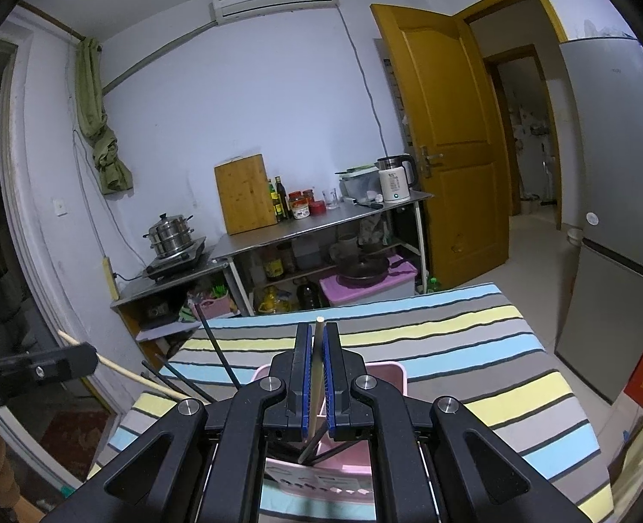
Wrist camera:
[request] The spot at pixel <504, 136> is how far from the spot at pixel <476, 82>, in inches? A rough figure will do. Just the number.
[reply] 59
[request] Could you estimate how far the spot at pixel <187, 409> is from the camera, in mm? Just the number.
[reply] 59
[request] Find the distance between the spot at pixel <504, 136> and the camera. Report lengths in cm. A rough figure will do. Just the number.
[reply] 227
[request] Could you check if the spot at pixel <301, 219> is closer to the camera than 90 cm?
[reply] nope
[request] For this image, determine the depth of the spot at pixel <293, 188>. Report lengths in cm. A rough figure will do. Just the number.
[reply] 159
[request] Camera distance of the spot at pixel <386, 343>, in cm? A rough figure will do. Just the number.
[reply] 43
